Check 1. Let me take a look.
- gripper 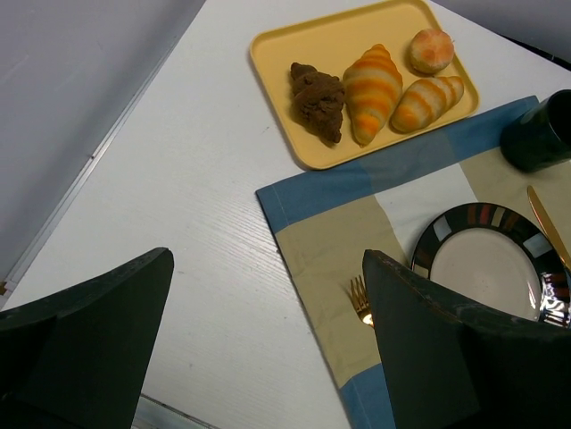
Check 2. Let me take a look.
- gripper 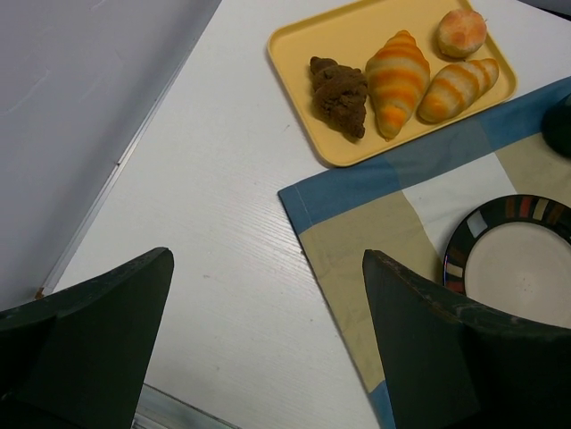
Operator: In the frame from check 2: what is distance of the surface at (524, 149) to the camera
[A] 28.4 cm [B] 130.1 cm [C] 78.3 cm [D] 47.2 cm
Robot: D
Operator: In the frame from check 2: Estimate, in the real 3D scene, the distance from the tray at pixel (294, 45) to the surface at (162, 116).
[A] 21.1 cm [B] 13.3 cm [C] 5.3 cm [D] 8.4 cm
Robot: A
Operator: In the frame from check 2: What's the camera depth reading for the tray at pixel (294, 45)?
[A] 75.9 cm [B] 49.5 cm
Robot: B
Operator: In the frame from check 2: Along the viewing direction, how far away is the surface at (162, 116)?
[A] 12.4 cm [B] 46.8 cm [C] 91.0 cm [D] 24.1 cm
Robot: B
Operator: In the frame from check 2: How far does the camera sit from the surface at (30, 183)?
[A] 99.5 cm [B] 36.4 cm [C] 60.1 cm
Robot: B
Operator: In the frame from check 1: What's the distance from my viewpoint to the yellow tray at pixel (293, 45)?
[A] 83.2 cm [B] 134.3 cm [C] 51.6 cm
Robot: C
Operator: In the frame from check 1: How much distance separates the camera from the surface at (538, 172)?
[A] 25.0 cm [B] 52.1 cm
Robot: B
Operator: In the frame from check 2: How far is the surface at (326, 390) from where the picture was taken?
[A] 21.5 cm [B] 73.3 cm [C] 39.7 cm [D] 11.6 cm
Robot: C
